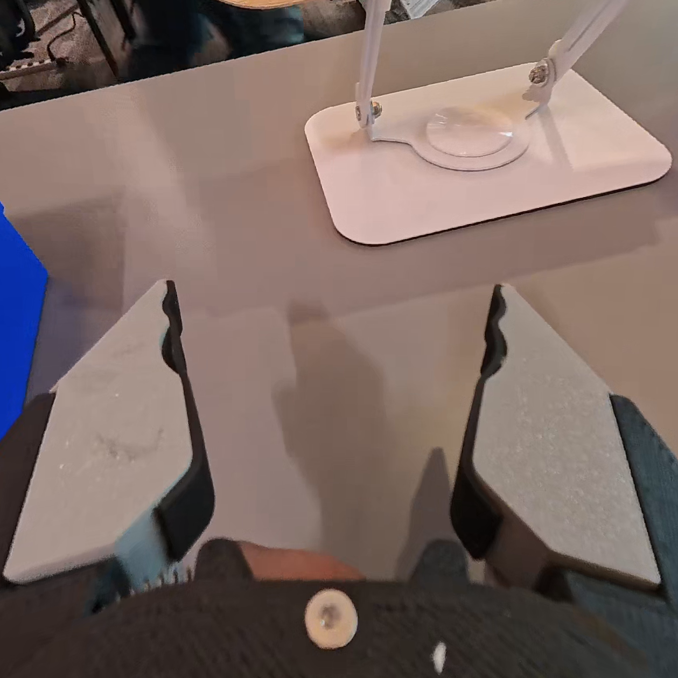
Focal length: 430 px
> Check whether the spot at <61, 326> lies at a greater depth than the grey table at <210, 191>.
No.
> Are the camera and the spot at <205, 515> less than 45 millimetres apart?
No.
> closer one? the white document stand at <484, 163> / the spot at <347, 623>
Answer in a sentence.
The closer one is the spot at <347, 623>.
> Estimate how far from the lens the spot at <447, 162> is. Answer in a sentence.
Its depth is about 293 millimetres.
> From the camera, how far is the spot at <310, 578>? Answer in a sentence.
The depth is 172 millimetres.
> What's the distance from my viewpoint to the spot at <379, 518>? Tell me briefly.
About 185 millimetres from the camera.
